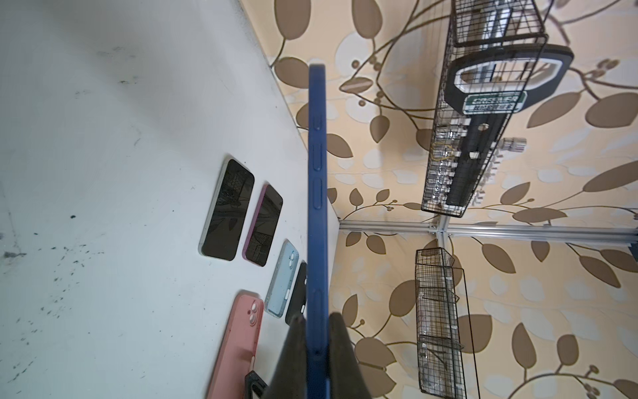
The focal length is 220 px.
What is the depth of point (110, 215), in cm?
22.0
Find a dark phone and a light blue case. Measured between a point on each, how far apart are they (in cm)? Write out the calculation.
Dark phone: pixel (271, 201), depth ~ 46.9 cm
Light blue case: pixel (277, 295), depth ~ 50.5 cm
Difference in the image plane ~ 20.0 cm
Depth difference = 50.5 - 46.9 = 3.6 cm
Straight-line distance = sqrt(difference in the image plane**2 + depth difference**2) = sqrt(20.0**2 + 3.6**2) = 20.3 cm
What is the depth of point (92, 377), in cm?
20.7
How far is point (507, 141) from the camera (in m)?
0.36
